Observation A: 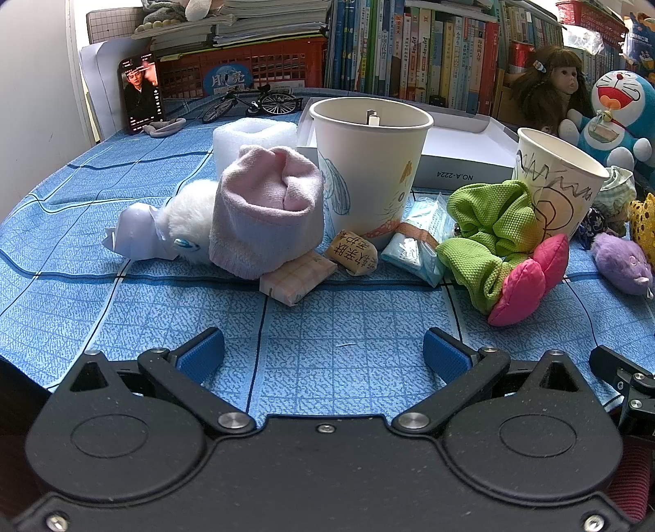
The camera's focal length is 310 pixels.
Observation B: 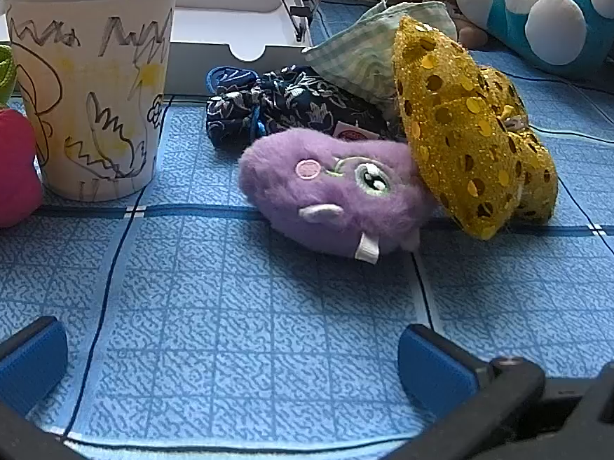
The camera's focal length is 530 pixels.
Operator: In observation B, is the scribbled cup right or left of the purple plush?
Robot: left
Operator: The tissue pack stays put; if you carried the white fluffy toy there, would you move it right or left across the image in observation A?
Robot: right
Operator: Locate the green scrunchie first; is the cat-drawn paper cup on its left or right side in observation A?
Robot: left
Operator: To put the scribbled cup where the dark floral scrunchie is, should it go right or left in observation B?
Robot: right
